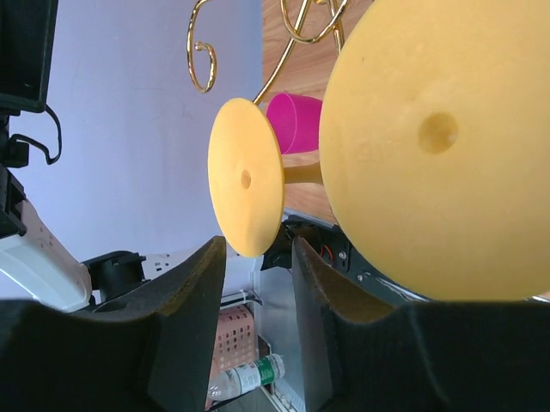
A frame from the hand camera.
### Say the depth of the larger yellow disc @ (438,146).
Somewhere near 8 cm.

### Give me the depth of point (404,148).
Estimated at 8 cm.

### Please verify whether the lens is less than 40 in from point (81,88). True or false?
true

